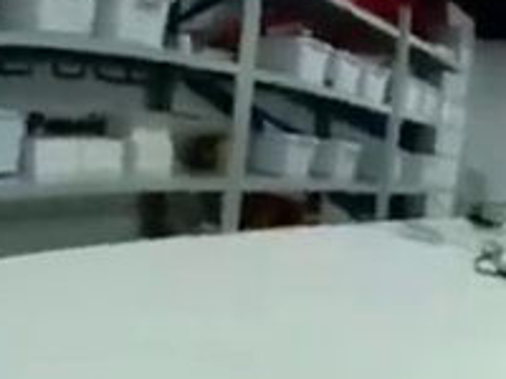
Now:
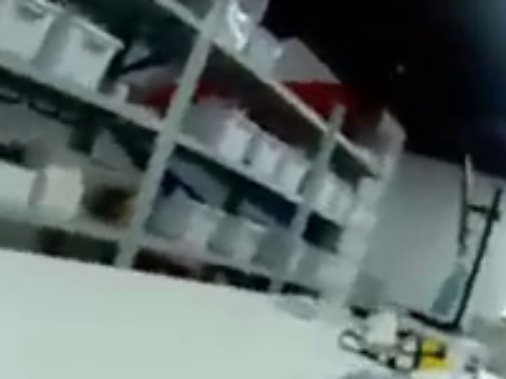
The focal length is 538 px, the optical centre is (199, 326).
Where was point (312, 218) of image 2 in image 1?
[404, 125]
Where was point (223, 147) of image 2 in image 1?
[303, 73]
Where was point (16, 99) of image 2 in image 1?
[81, 73]
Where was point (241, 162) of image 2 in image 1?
[323, 85]
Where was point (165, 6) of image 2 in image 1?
out of view
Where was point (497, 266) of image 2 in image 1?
out of view
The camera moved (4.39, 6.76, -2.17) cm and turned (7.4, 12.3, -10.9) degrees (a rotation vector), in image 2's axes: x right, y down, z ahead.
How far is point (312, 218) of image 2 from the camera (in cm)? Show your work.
Match in image 1: (404, 125)
Lens distortion: too large to triangulate
Estimated depth ≈ 470.8 cm
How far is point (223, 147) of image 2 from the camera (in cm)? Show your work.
Match in image 1: (303, 73)
Lens distortion: too large to triangulate
Estimated depth ≈ 291.1 cm
